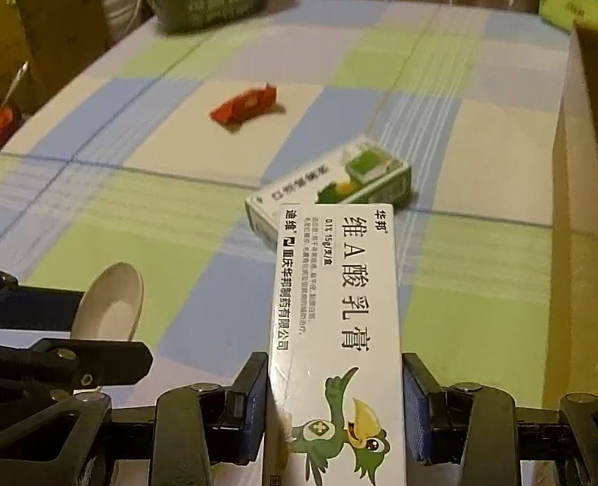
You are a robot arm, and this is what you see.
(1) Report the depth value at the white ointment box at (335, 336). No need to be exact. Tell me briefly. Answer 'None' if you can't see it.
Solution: Maybe 13cm.
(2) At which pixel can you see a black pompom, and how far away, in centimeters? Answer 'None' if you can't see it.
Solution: None
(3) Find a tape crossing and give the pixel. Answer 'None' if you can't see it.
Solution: None
